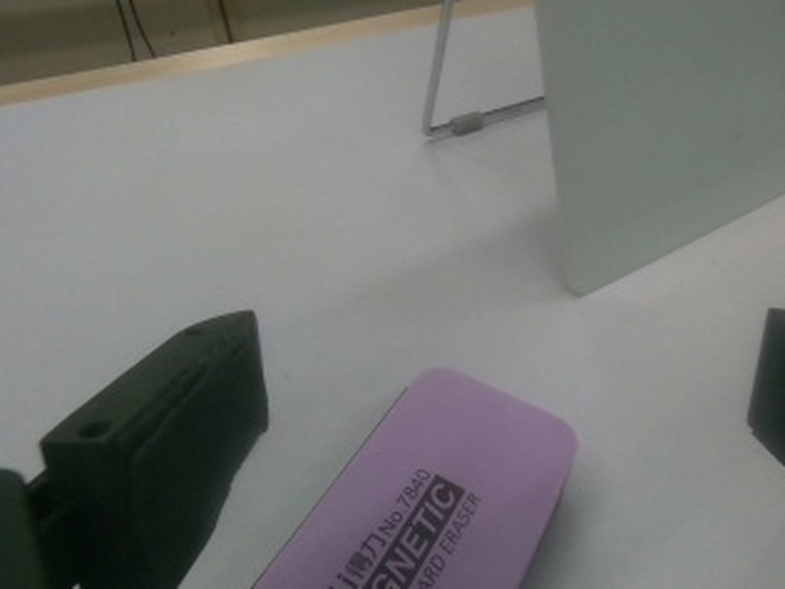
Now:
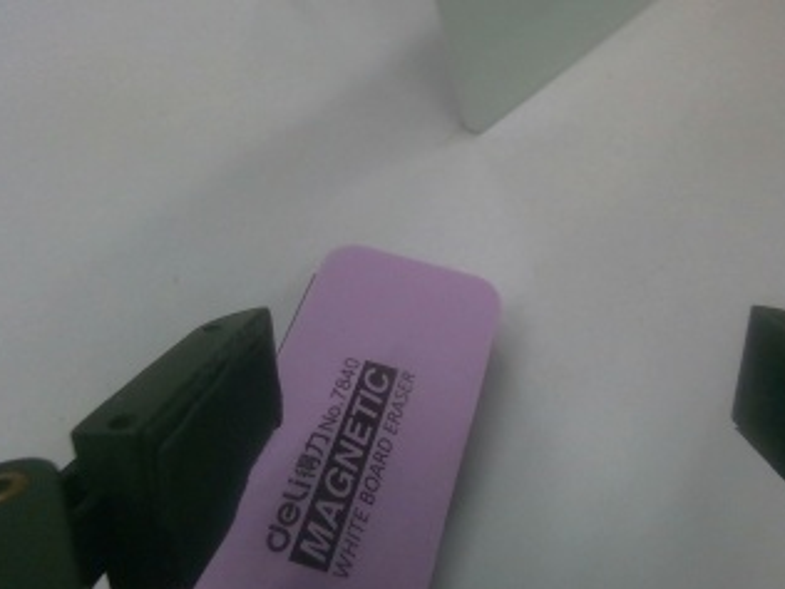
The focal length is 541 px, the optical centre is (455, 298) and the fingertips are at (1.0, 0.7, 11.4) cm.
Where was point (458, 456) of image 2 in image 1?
out of view
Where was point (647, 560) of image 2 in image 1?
out of view
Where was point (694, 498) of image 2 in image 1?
out of view
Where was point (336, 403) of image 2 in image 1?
[400, 510]
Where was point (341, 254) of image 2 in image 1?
[432, 375]
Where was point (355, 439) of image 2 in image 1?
[410, 550]
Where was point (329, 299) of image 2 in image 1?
[413, 411]
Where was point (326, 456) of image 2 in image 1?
[379, 559]
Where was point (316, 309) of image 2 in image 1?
[399, 420]
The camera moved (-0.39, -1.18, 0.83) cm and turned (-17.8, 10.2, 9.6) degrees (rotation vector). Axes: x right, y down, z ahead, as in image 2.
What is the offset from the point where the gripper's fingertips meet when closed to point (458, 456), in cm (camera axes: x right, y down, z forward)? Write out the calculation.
Same point in image 1: out of view, so can't triangulate
Estimated depth ≈ 12.5 cm
Right of the camera = (x - centre x) * depth / focal length = (458 - 455) * 12.5 / 541 = 0.1 cm
Down from the camera = (y - centre y) * depth / focal length = (456 - 298) * 12.5 / 541 = 3.7 cm
From the fingertips = (right, down, depth) - fingertips = (0.1, 3.7, 12.5) - (1.0, 0.7, 11.4) = (-0.9, 3.0, 1.1) cm
Is that point where the fingertips would close? no
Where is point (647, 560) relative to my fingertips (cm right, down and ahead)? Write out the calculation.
Same point in image 1: out of view, so can't triangulate
Estimated depth ≈ 14.6 cm
Right of the camera = (x - centre x) * depth / focal length = (647 - 455) * 14.6 / 541 = 5.2 cm
Down from the camera = (y - centre y) * depth / focal length = (560 - 298) * 14.6 / 541 = 7.1 cm
From the fingertips = (right, down, depth) - fingertips = (5.2, 7.1, 14.6) - (1.0, 0.7, 11.4) = (4.2, 6.4, 3.2) cm
Is that point where the fingertips would close? no
